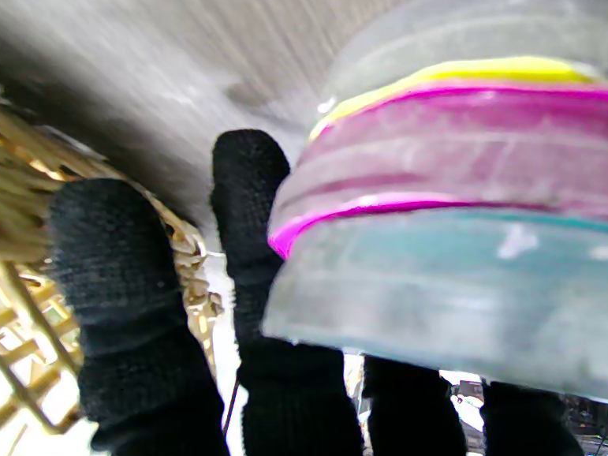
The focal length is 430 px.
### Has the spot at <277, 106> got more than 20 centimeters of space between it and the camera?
No

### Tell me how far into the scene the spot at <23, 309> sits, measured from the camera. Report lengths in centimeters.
11.3 centimeters

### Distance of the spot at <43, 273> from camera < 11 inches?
Yes

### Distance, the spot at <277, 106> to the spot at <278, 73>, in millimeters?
12 millimeters

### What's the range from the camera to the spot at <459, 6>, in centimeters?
6.2 centimeters

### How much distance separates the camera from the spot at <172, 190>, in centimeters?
16.7 centimeters

